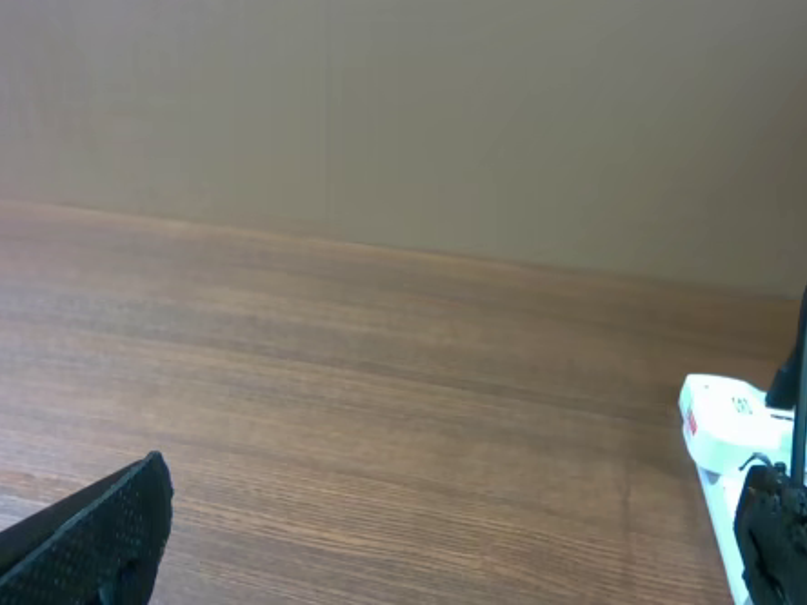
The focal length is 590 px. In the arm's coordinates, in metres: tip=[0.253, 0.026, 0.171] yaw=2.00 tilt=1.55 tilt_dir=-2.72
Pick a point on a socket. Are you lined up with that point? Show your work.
Socket: at (735, 431)
Spot straight below the gripper: below the picture
Gap right in the picture ≈ 0.165 m
Gap up in the picture ≈ 0.184 m
Picture right, in the arm's axes = (cos(yaw), sin(yaw)) = (cos(2.00), sin(2.00)) = (-0.416, 0.909)
Picture up, in the arm's axes = (-sin(yaw), cos(yaw)) = (-0.909, -0.416)
Move = gap right · picture right + gap up · picture up = 0.165 · (-0.416, 0.909) + 0.184 · (-0.909, -0.416) = (-0.236, 0.073) m
Goal = tip + move = (0.253, 0.026) + (-0.236, 0.073) = (0.017, 0.099) m
Distance to move = √((-0.236)² + 0.073²) = 0.247 m
Lined up (within 0.02 m)? 0.247 ≥ 0.02, so no
